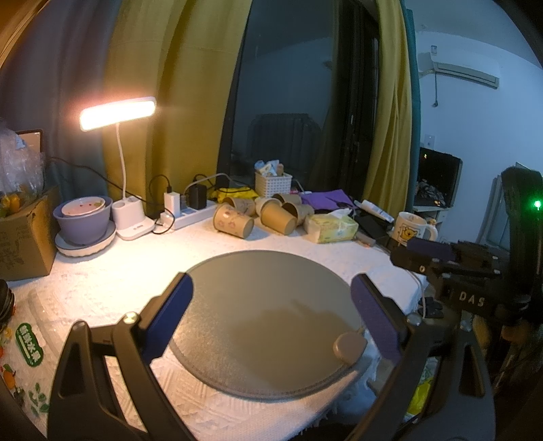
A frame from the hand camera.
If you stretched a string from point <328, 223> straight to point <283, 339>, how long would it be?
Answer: 12.9 inches.
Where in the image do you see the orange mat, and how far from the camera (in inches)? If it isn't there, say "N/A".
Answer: N/A
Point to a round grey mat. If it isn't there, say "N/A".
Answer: <265, 305>
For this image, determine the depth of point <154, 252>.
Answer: 15.5 inches.
